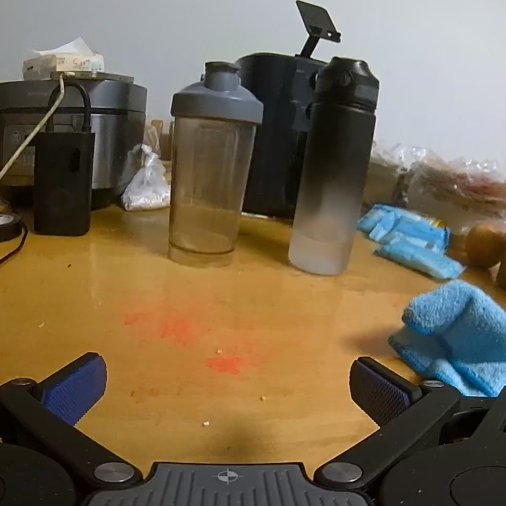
[request] Distance from camera: which is greater, the light blue fluffy cloth at column 458, row 339 or the container at column 216, row 114?
A. the light blue fluffy cloth B. the container
[reply] B
[request] Does the container at column 216, row 114 surpass 4 in in width?
A. No B. Yes
[reply] A
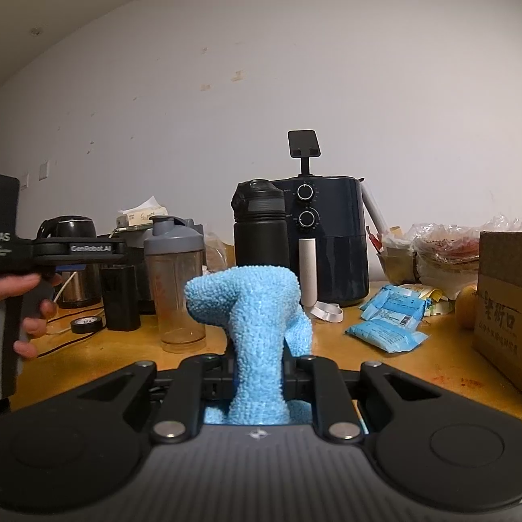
[request] Distance from camera: which is greater, the lid at column 167, row 238 or the light blue fluffy cloth?
A. the light blue fluffy cloth B. the lid
[reply] B
[request] Does the lid at column 167, row 238 surpass 5 in in width?
A. Yes B. No
[reply] B
